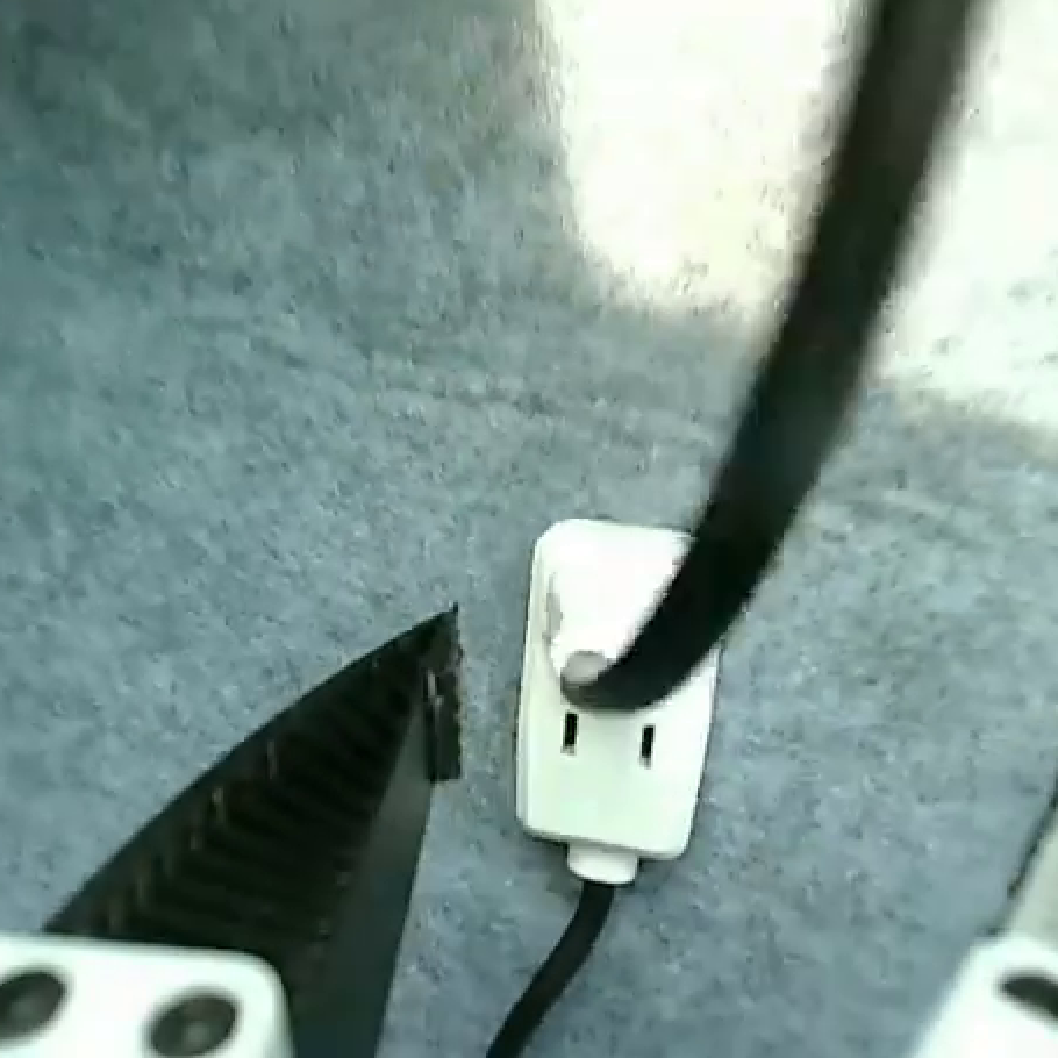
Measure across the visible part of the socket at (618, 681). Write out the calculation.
Actual size ≈ 5.9 cm
Edge pixels: (600, 884), (633, 525)
Apparent size = √((633 - 600)² + (884 - 525)²) = 361 px
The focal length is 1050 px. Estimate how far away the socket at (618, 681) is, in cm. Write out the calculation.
Distance from the camera = focal length × actual size / apparent size = 1050 × 5.9 / 361 = 17.2 cm
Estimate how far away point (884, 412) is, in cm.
16.1
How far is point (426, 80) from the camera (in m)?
0.171
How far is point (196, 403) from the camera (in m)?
0.189
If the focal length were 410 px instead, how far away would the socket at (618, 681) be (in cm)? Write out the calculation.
Distance from the camera = focal length × actual size / apparent size = 410 × 5.9 / 361 = 6.7 cm
